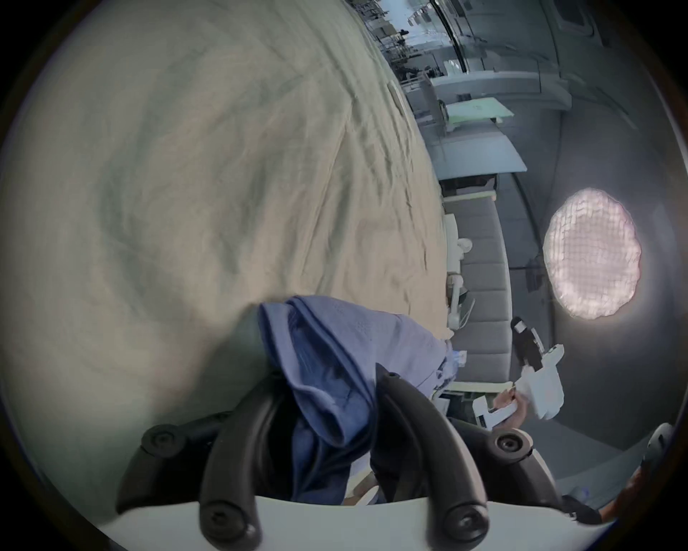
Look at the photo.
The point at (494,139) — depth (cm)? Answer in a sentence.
The distance between the lens and the point at (494,139) is 231.8 cm.

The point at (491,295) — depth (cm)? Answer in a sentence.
Looking through the camera, the point at (491,295) is about 91.7 cm away.

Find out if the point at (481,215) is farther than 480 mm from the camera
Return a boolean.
True

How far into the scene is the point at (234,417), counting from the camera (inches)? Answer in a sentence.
From where the picture was taken, the point at (234,417) is about 2.1 in away.

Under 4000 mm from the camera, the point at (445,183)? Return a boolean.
True

